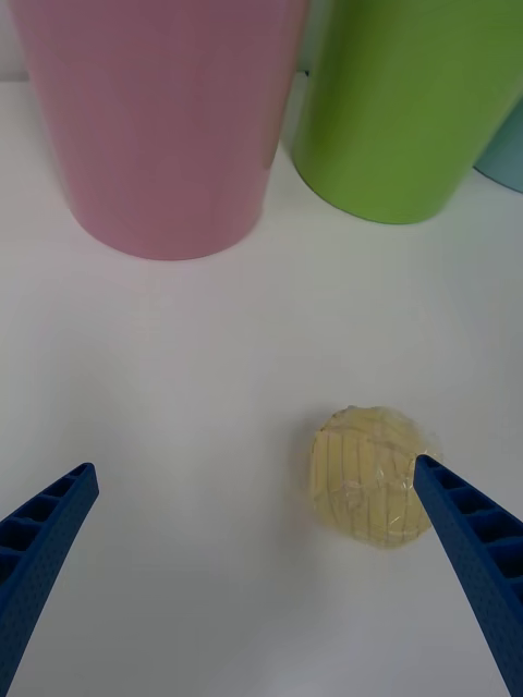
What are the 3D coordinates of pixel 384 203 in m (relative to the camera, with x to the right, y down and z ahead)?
(0.099, -0.117, 0.339)

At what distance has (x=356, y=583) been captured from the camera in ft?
0.701

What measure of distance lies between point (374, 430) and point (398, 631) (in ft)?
0.329

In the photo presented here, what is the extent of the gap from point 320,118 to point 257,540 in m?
0.296

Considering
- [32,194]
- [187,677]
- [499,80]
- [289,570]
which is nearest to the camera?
[187,677]

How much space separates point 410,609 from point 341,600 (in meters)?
0.035

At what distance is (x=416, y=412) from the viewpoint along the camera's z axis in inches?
10.53

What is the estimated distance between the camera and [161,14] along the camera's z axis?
172 mm

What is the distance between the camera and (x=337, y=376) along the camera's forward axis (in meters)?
0.274

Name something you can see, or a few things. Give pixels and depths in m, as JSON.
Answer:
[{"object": "trash", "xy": [369, 474], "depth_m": 0.190}]

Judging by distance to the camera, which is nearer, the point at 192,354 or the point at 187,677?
the point at 187,677

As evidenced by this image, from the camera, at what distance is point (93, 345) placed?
26.2 cm

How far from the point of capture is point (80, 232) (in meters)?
0.305

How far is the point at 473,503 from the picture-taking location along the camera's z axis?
124mm

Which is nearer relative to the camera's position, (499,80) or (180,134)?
(180,134)

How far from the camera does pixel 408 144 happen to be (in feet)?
0.968

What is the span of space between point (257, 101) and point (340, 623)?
0.871ft

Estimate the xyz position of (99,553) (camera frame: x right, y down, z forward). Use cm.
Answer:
(-7.7, 9.8, 20.5)
